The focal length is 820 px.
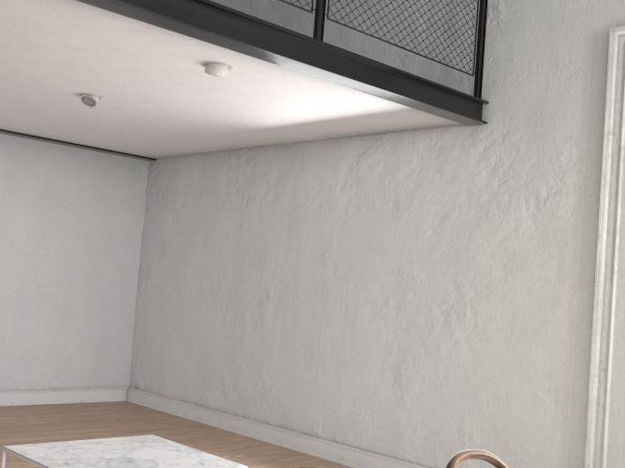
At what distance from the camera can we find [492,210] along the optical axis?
17.6ft

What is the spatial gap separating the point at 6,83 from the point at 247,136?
1.95m

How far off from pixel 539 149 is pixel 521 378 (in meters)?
1.43

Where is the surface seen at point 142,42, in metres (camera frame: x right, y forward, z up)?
(-0.87, 4.22, 0.98)

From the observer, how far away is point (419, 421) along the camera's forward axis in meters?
5.61

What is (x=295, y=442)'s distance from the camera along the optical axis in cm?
645

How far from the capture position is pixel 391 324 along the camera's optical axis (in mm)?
5891

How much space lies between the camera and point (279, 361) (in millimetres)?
6719

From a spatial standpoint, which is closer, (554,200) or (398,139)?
(554,200)

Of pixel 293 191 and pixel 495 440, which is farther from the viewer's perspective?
pixel 293 191

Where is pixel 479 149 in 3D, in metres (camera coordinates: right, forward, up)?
(1.11, 5.49, 0.56)

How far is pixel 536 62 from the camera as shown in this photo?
5.23 meters

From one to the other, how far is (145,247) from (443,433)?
4.06m

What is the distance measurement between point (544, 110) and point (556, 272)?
40.1 inches

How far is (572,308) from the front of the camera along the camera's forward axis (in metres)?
4.88

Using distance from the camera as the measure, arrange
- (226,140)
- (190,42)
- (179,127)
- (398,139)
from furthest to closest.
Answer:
(226,140) > (179,127) > (398,139) > (190,42)

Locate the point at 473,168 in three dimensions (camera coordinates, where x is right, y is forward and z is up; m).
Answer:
(1.08, 5.50, 0.44)

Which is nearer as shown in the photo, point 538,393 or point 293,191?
point 538,393

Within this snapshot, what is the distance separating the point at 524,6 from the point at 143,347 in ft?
16.2

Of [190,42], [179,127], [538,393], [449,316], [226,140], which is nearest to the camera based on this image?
[190,42]

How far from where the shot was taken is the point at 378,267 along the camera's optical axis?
6.04 metres

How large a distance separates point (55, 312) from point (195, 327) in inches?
54.0

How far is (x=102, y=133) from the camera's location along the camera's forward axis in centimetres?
708
